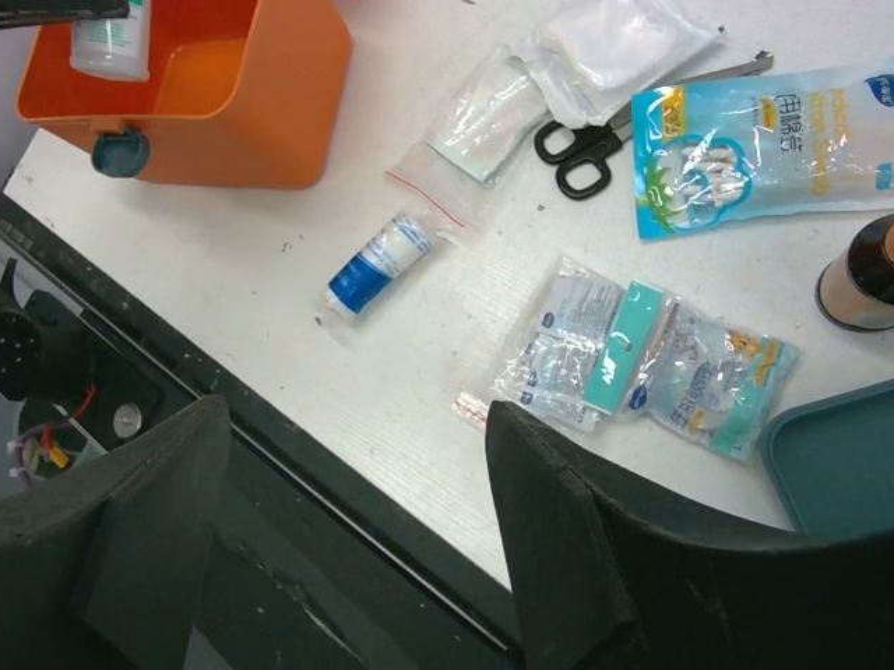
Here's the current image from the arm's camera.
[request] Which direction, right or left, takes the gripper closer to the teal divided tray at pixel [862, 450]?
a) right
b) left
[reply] a
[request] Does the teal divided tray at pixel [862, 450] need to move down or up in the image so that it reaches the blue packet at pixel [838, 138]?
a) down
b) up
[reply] b
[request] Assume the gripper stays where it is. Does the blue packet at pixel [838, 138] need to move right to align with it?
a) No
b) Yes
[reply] a
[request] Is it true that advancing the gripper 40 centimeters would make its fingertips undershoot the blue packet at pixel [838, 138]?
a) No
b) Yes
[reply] a
